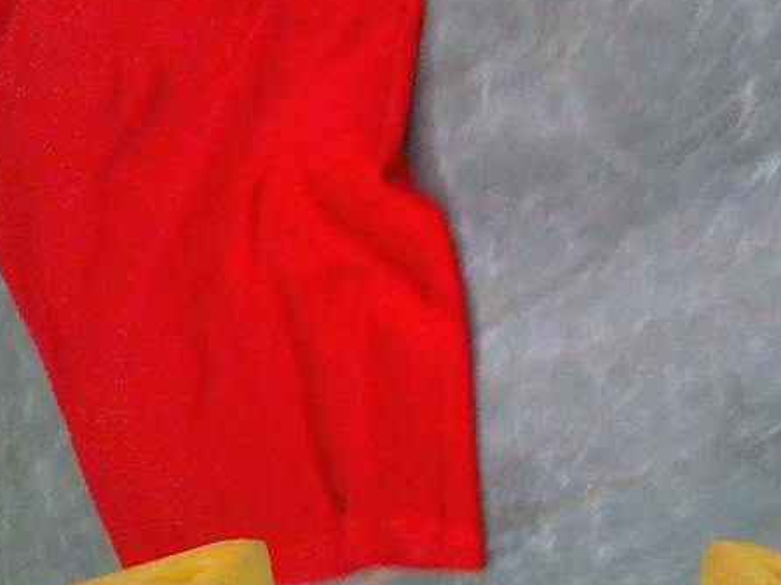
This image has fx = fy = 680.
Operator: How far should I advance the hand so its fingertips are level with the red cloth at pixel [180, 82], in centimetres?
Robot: 35.1 cm in the pointing direction.
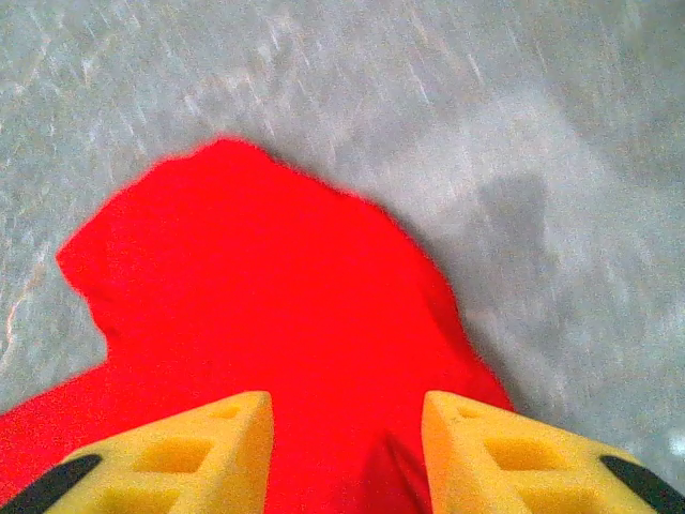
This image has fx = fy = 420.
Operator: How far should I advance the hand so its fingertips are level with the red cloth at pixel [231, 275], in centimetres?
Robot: 13.8 cm in the pointing direction.
